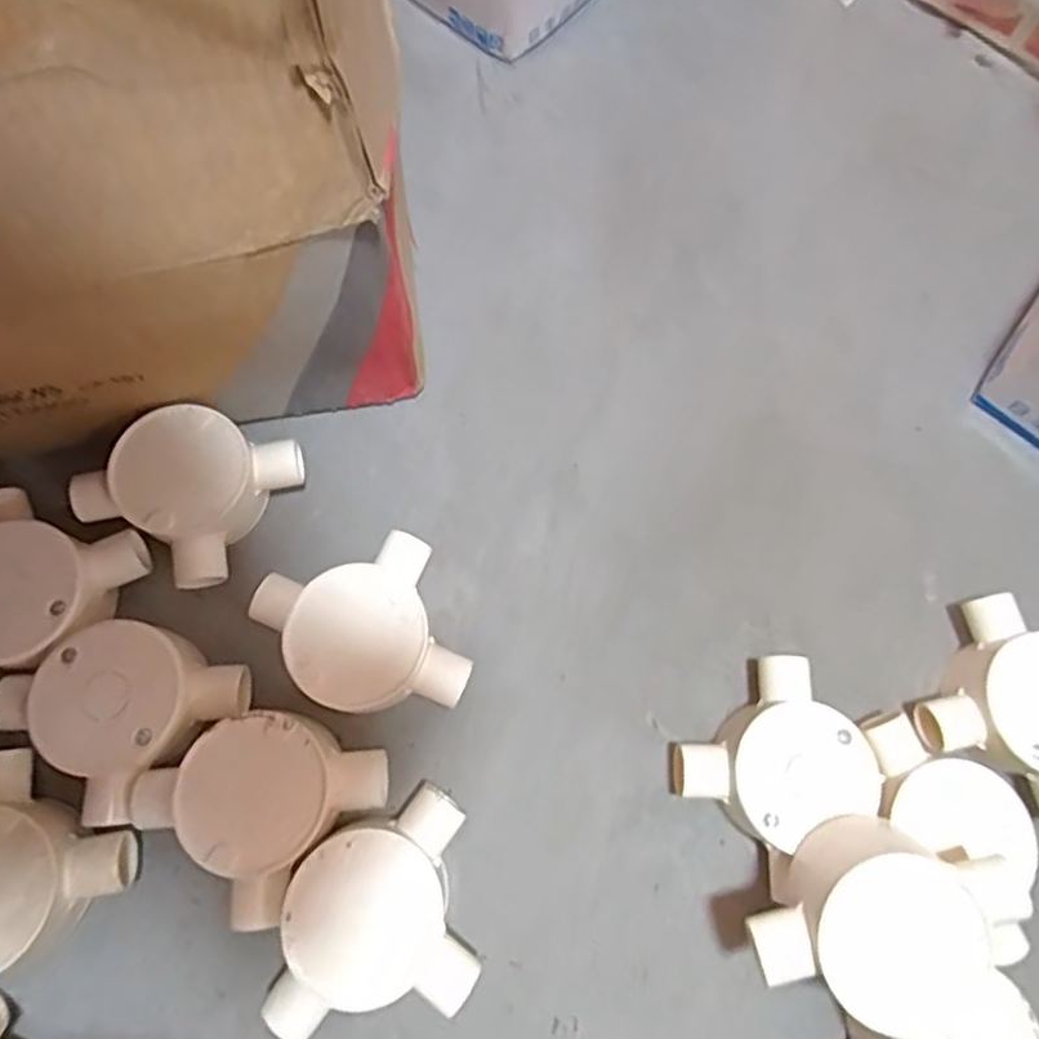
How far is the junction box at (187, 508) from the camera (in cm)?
39.2
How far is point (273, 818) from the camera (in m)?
0.324
